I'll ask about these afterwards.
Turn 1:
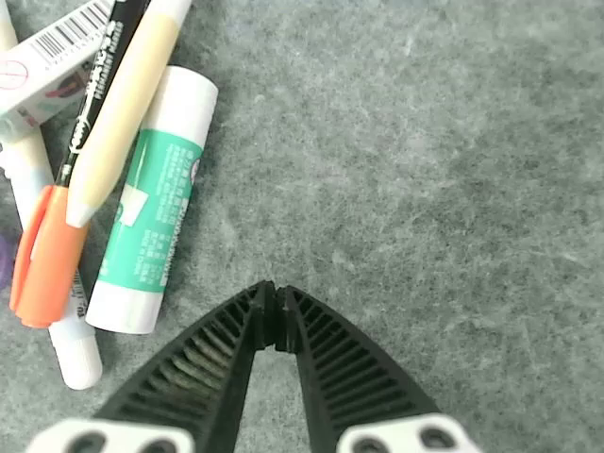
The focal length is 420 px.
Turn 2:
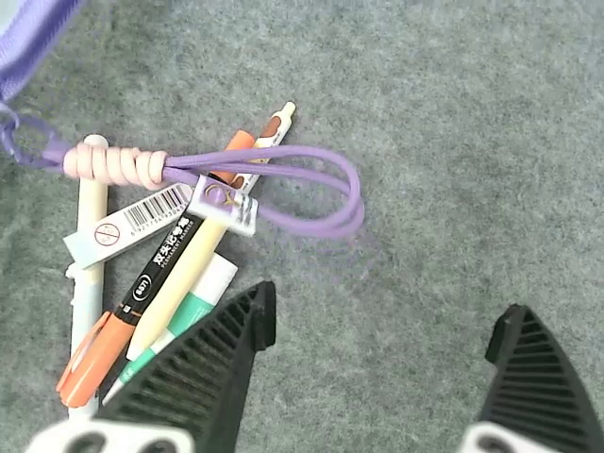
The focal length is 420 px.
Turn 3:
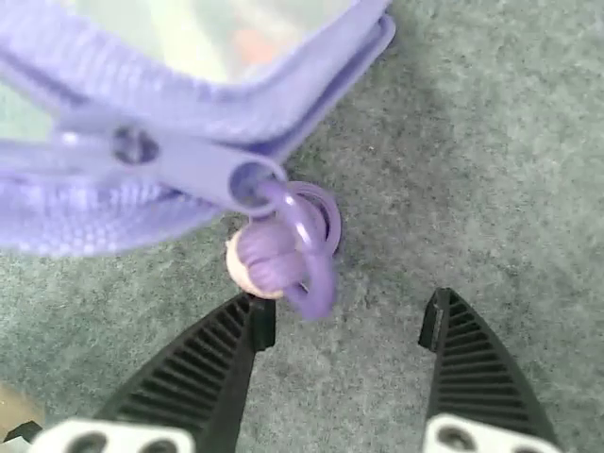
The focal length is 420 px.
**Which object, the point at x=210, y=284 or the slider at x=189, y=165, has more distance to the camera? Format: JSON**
{"answer": "point at x=210, y=284"}

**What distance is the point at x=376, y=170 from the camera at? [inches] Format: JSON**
{"answer_in": 8.0}

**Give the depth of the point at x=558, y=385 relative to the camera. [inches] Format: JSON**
{"answer_in": 7.0}

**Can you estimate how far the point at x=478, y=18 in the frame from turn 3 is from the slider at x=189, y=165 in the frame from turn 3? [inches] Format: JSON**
{"answer_in": 7.2}

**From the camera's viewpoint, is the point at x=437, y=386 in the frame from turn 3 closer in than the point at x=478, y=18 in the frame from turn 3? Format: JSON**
{"answer": true}

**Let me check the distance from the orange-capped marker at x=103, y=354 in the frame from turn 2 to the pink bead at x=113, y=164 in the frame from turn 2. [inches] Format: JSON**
{"answer_in": 3.3}

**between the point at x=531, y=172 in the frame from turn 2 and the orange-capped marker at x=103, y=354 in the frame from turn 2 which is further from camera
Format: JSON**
{"answer": "point at x=531, y=172 in the frame from turn 2"}

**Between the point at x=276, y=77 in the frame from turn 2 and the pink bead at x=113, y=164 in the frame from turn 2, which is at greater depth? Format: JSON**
{"answer": "point at x=276, y=77 in the frame from turn 2"}

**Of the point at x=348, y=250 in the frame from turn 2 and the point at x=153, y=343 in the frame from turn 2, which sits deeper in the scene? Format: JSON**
{"answer": "point at x=348, y=250 in the frame from turn 2"}

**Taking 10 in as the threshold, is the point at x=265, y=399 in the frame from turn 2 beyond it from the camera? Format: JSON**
{"answer": false}

